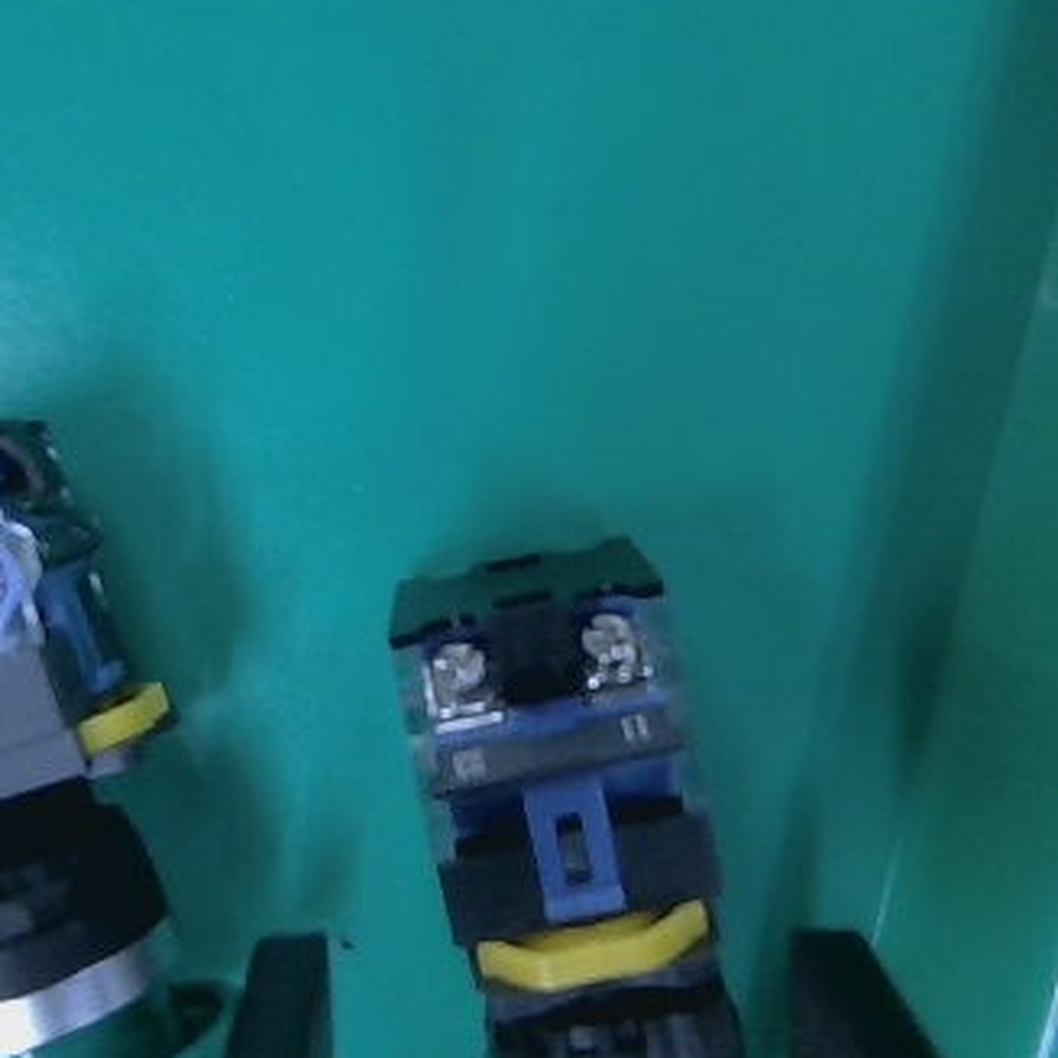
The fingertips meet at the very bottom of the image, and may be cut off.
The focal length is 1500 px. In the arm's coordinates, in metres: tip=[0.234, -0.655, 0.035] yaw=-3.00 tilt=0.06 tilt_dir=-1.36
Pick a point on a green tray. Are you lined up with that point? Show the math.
Green tray: at (768, 137)
Where the gripper would land: (555, 1005)
Error right in the picture ≈ 0.030 m
Error up in the picture ≈ 0.096 m
Picture right, in the arm's axes = (cos(yaw), sin(yaw)) = (cos(-3.00), sin(-3.00)) = (-0.990, -0.141)
Picture up, in the arm's axes = (-sin(yaw), cos(yaw)) = (0.141, -0.990)
Move = error right * picture right + error up * picture up = 0.030 * (-0.990, -0.141) + 0.096 * (0.141, -0.990) = (-0.016, -0.099) m
Target = tip + move = (0.234, -0.655) + (-0.016, -0.099) = (0.218, -0.754) m
Length of the move = sqrt((-0.016)^2 + (-0.099)^2) = 0.100 m
Lined up (within 0.02 m)? 0.100 >= 0.02, so no
